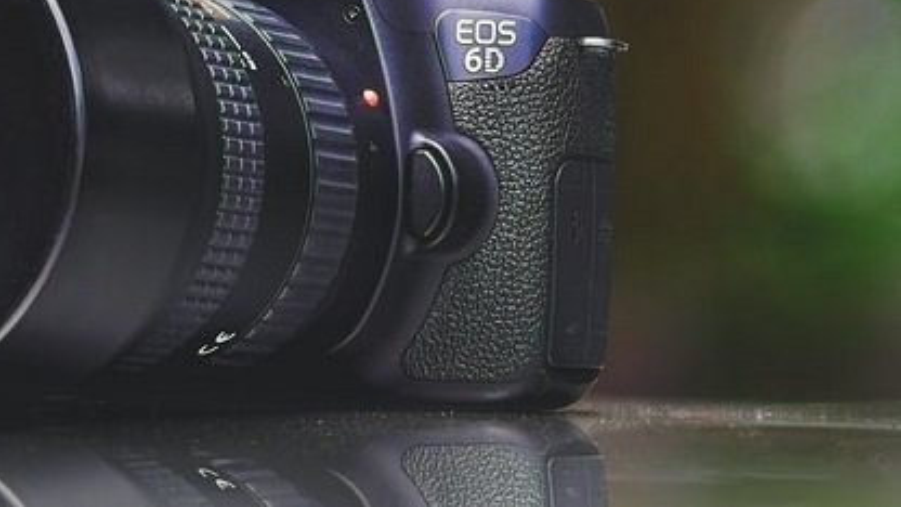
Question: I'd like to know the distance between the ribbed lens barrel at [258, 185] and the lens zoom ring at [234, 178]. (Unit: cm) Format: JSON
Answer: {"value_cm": 1.1}

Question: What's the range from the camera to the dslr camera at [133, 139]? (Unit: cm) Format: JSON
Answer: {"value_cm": 67.3}

